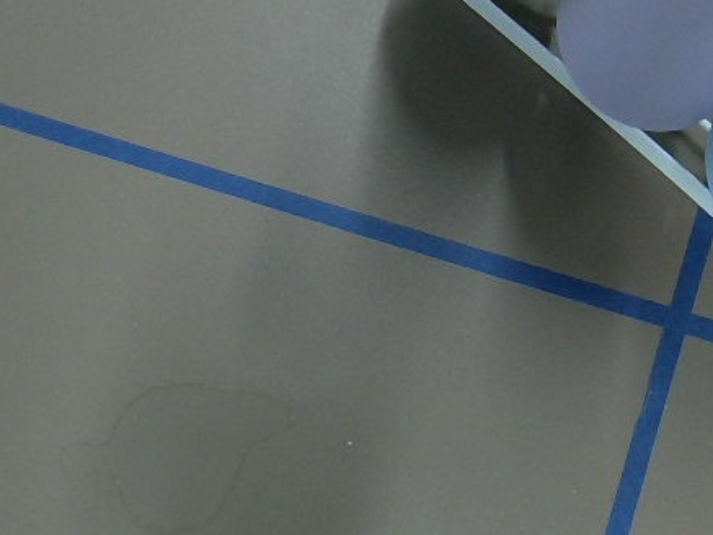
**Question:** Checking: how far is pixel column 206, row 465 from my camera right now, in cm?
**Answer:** 34.0cm

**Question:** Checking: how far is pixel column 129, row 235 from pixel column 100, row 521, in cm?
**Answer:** 13.3cm

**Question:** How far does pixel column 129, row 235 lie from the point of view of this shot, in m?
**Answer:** 0.355m

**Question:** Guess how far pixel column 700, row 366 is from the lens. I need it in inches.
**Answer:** 13.7in

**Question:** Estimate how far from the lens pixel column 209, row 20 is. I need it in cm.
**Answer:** 37.0cm

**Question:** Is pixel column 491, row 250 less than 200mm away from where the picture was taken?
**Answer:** nope

